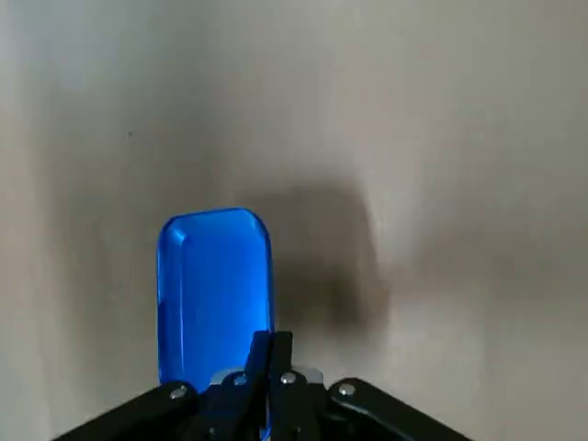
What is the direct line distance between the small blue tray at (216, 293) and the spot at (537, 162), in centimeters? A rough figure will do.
15 centimeters

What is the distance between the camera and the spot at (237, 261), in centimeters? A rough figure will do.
17 centimeters

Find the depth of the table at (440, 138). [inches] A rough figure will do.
6 inches

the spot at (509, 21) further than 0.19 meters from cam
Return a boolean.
False

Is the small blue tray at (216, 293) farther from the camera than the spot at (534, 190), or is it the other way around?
The small blue tray at (216, 293)

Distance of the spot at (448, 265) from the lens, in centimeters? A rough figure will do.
16 centimeters

